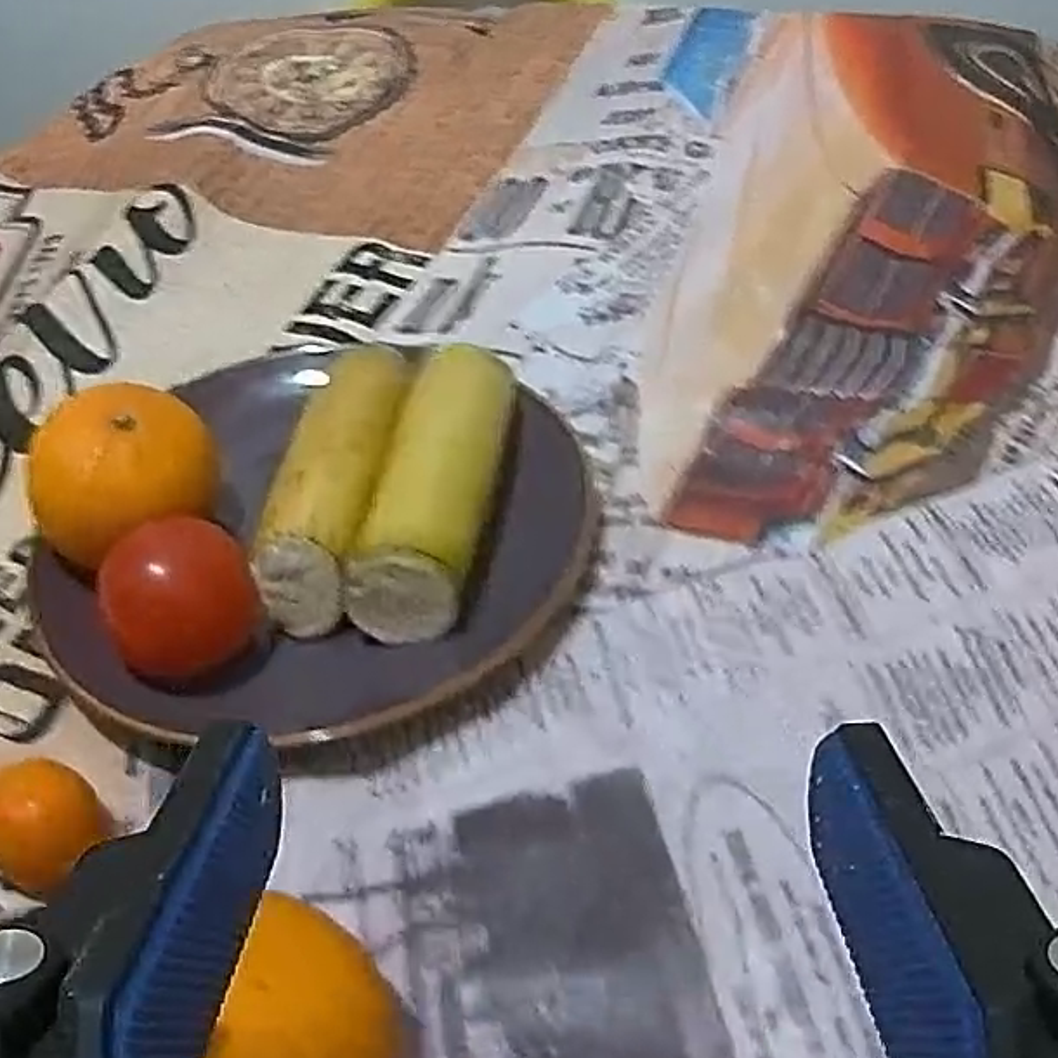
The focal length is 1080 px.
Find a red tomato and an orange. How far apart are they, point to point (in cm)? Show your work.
Red tomato: at (179, 599), depth ~ 29.7 cm
Orange: at (120, 458), depth ~ 32.5 cm
Difference in the image plane ~ 5.1 cm
Depth difference = 32.5 - 29.7 = 2.8 cm
Distance = sqrt(difference in the image plane**2 + depth difference**2) = sqrt(5.1**2 + 2.8**2) = 5.8 cm
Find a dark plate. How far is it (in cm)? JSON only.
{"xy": [342, 685], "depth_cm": 30.9}
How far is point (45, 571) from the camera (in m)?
0.338
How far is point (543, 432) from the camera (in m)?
0.378
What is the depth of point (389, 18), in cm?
67.7
